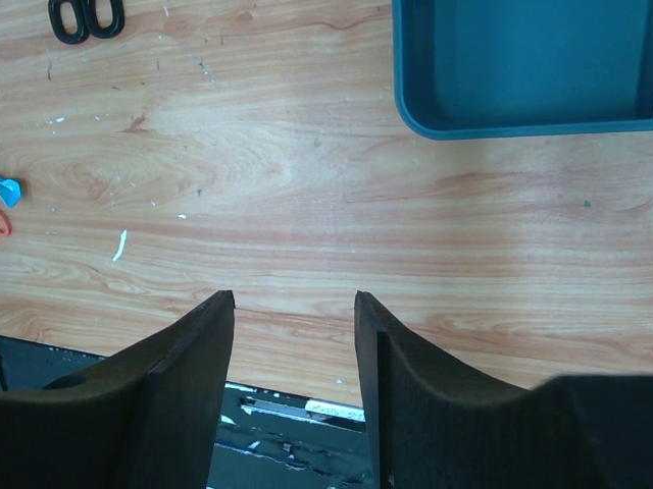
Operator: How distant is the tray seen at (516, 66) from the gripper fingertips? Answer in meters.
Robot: 0.164m
